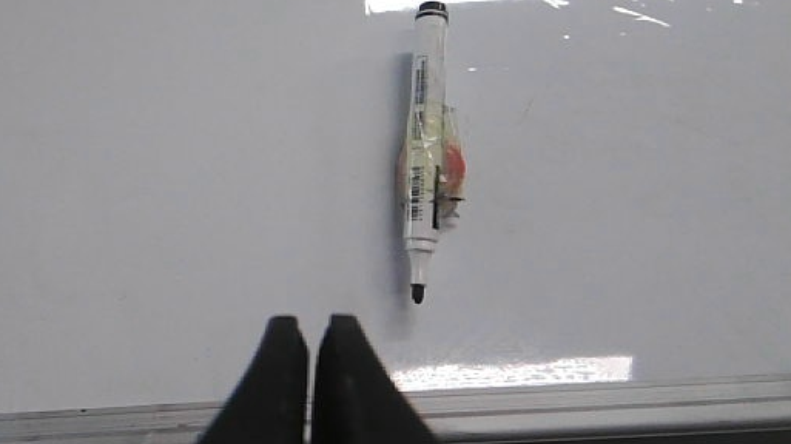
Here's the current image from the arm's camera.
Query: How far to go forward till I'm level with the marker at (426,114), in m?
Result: Still 0.219 meters.
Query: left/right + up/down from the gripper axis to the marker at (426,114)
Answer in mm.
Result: Move 53 millimeters to the right and 28 millimeters down.
